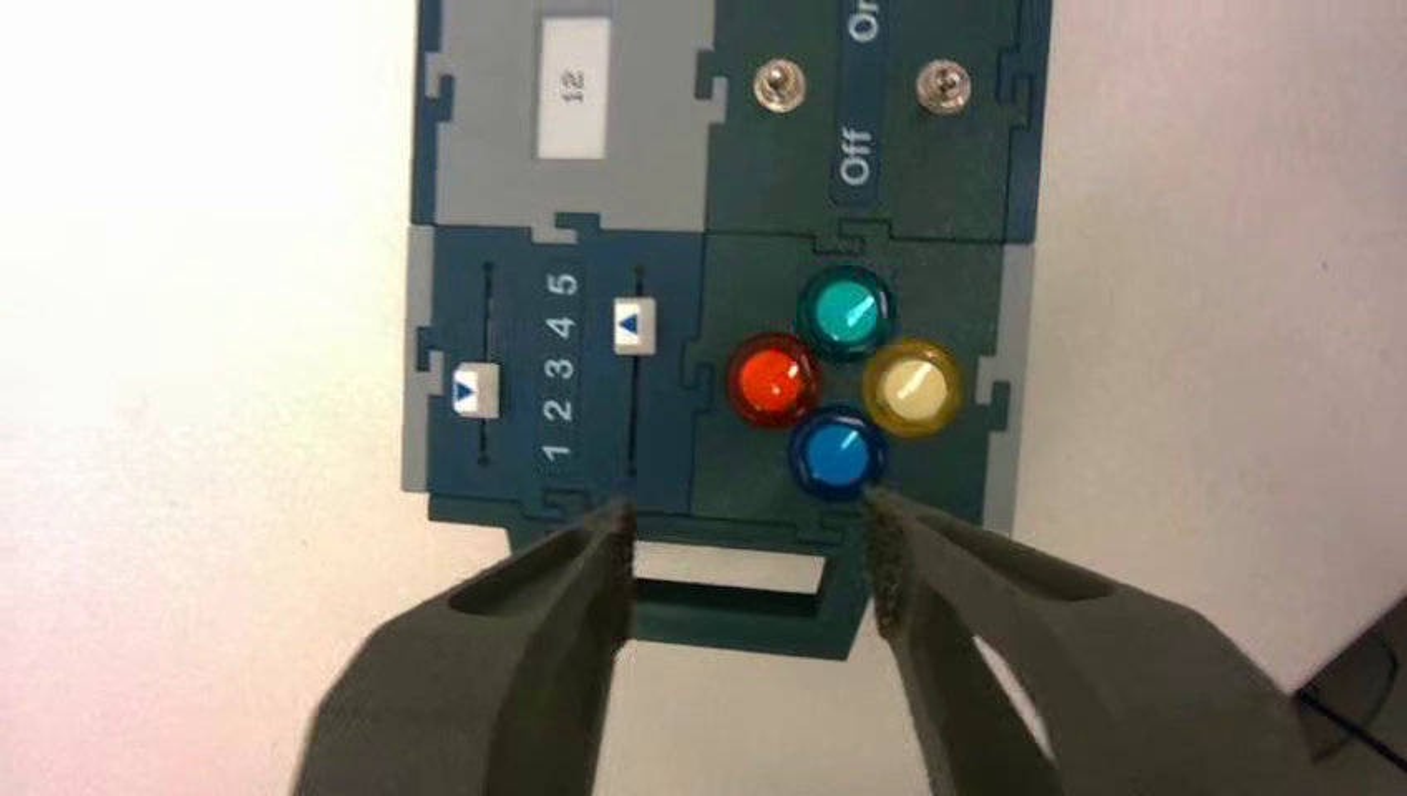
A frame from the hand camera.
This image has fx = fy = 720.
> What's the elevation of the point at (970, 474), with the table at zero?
3.4 in.
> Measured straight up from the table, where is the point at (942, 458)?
3.4 in.
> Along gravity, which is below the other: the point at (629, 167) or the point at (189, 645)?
The point at (189, 645).
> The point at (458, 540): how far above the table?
0.0 in.
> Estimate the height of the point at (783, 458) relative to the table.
3.5 in.
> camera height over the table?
13.3 in.
